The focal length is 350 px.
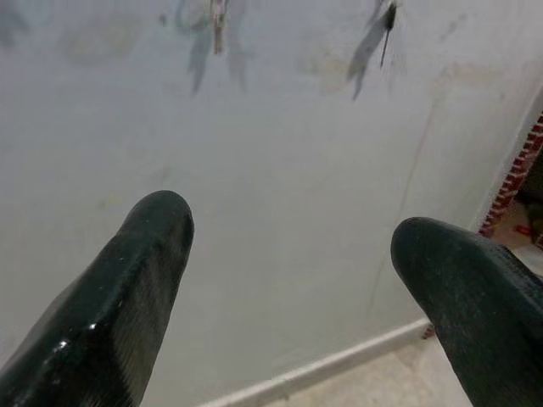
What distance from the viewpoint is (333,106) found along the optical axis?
475 millimetres

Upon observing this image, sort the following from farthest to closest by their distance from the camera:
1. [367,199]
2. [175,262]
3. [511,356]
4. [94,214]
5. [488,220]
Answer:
1. [488,220]
2. [367,199]
3. [94,214]
4. [175,262]
5. [511,356]

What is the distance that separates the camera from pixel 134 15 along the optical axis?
0.327 meters

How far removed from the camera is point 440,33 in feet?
1.572

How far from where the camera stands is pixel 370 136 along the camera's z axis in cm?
53.2

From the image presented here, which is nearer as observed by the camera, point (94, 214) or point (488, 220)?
point (94, 214)

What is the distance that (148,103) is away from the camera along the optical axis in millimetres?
375

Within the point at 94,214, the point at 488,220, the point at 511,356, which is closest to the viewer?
the point at 511,356

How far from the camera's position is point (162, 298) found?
0.257ft

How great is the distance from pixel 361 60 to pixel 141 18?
10.71 inches

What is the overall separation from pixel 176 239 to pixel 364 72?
17.53 inches

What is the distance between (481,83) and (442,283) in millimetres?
606

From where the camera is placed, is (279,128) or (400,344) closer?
(279,128)

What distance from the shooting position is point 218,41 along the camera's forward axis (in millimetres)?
366

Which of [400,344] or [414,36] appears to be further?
[400,344]

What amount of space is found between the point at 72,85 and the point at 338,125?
328 mm

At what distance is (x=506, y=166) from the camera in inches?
28.95

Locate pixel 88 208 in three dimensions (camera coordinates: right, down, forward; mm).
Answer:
(-221, 8, 415)

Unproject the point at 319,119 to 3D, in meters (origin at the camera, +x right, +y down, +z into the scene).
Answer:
(0.063, -0.114, 0.476)

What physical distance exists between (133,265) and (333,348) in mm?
896

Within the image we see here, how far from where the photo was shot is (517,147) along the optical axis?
71.1cm

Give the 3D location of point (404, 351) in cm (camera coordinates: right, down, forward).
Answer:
(38.9, 44.4, 102.2)

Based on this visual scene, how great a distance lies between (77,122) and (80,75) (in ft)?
0.160
